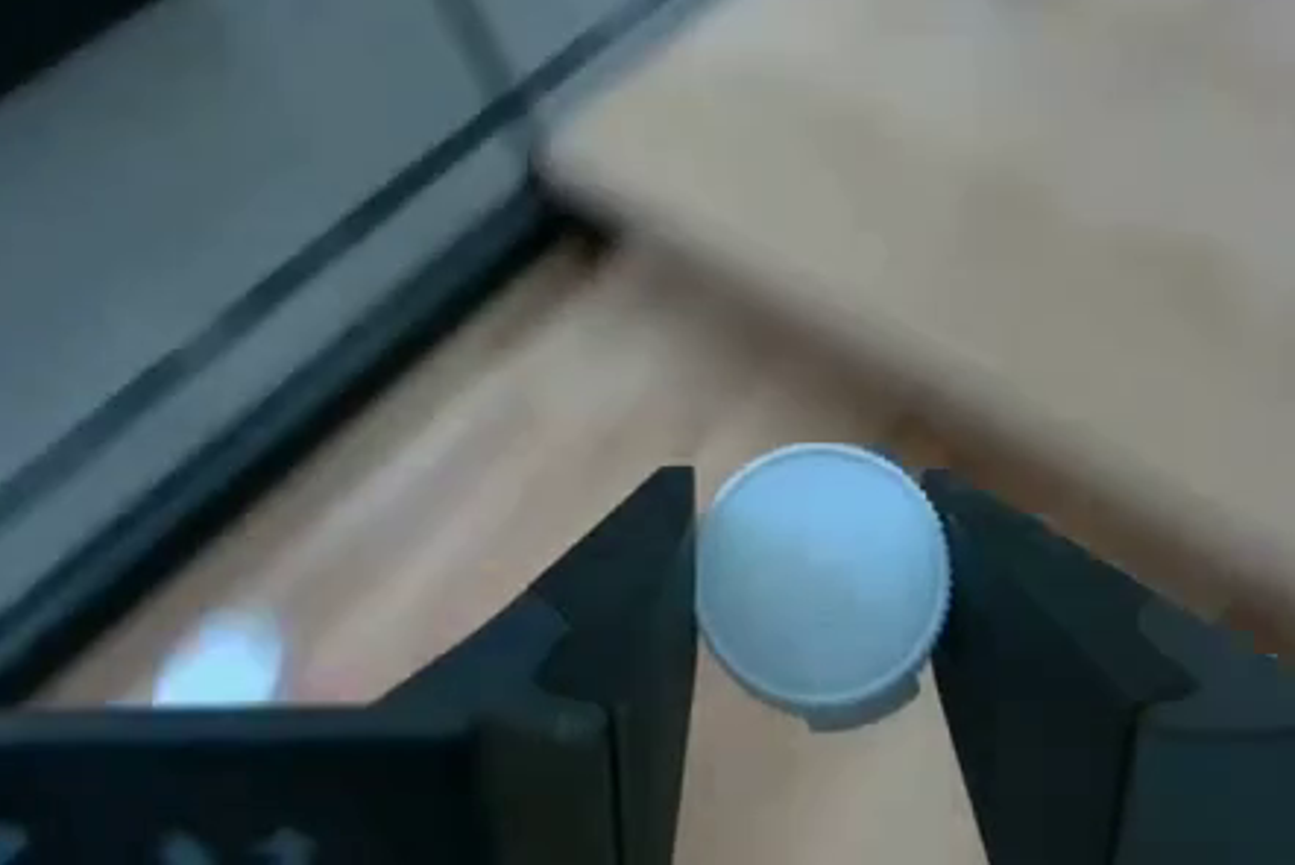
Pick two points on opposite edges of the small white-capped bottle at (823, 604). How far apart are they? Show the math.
True size: about 2.9 cm
Opposite edges: (823, 444), (823, 731)
Apparent size = 731 - 444 = 287 px
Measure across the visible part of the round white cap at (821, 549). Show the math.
True size: about 2.9 cm
Opposite edges: (821, 444), (821, 731)
Apparent size = 731 - 444 = 287 px
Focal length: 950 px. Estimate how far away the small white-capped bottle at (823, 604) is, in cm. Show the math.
Distance = focal length * true size / apparent size = 950 * 2.9 / 287 = 9.6 cm
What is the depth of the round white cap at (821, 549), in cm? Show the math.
Distance = focal length * true size / apparent size = 950 * 2.9 / 287 = 9.6 cm
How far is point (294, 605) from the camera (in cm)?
26.2
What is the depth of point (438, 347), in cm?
31.0
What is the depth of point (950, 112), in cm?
28.1
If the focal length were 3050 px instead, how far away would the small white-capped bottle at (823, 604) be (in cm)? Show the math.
Distance = focal length * true size / apparent size = 3050 * 2.9 / 287 = 30.8 cm
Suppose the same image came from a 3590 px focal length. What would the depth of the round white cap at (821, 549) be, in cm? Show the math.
Distance = focal length * true size / apparent size = 3590 * 2.9 / 287 = 36.3 cm
